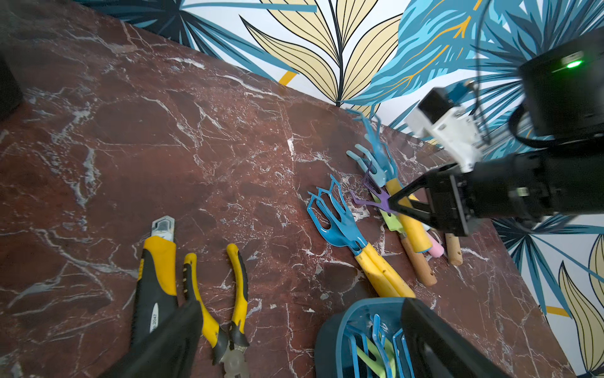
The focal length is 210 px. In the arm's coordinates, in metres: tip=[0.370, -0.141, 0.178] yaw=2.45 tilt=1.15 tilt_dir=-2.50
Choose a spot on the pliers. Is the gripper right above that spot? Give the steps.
Pliers: at (229, 344)
Spot straight below the gripper: (226, 330)
Error right in the image ≈ 0.005 m
Error up in the image ≈ -0.010 m
Image right, in the arm's axes = (cos(yaw), sin(yaw)) = (cos(2.45), sin(2.45)) = (-0.770, 0.638)
Image up, in the arm's axes = (-sin(yaw), cos(yaw)) = (-0.638, -0.770)
Move = error right × image right + error up × image up = 0.005 × (-0.770, 0.638) + (-0.010) × (-0.638, -0.770) = (0.003, 0.011) m
New position = tip + move = (0.370, -0.141) + (0.003, 0.011) = (0.373, -0.130) m
Length of the move = √(0.003² + 0.011²) = 0.011 m
Lined up (within 0.02 m)? 0.011 < 0.02, so yes
